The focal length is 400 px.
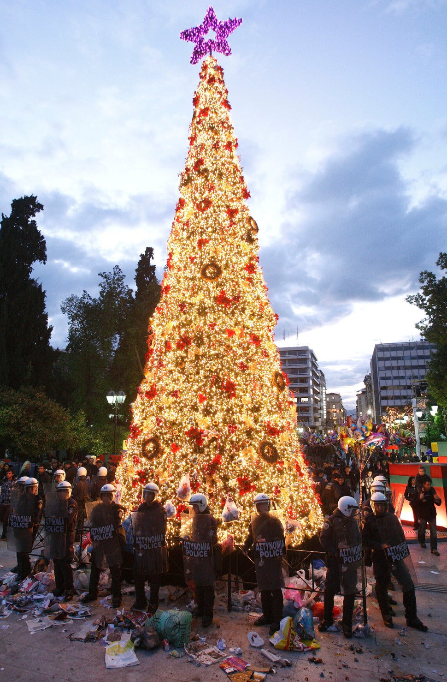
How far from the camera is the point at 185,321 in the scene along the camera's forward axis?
779cm

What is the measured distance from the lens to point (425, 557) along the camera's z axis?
28.7 feet

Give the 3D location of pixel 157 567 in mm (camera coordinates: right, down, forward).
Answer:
(-940, 3220, 5703)

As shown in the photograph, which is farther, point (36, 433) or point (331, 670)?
point (36, 433)

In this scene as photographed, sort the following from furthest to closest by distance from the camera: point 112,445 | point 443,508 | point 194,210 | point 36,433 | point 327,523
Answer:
point 112,445, point 36,433, point 443,508, point 194,210, point 327,523

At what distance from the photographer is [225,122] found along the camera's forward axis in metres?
8.70

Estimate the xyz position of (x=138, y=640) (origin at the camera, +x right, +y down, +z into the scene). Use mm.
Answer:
(-1006, 3541, 4746)

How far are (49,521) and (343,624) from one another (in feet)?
15.2

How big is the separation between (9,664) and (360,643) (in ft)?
13.1

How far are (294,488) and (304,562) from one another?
55.9 inches

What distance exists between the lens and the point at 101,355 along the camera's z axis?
27.9 m

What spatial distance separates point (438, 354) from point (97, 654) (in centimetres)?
2488

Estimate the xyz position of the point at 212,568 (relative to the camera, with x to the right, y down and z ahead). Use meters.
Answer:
(-0.15, 3.09, 5.47)

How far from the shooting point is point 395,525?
18.1ft

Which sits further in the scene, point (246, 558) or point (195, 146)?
point (195, 146)

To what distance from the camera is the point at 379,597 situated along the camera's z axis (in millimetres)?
5480

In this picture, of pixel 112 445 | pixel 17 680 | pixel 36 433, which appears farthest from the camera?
pixel 112 445

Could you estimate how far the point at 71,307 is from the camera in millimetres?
29062

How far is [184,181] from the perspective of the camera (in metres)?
8.68

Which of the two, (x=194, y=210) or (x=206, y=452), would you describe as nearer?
(x=206, y=452)

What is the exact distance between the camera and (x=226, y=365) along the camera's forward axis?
289 inches

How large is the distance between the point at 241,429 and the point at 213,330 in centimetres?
188

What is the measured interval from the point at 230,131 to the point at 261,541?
795cm
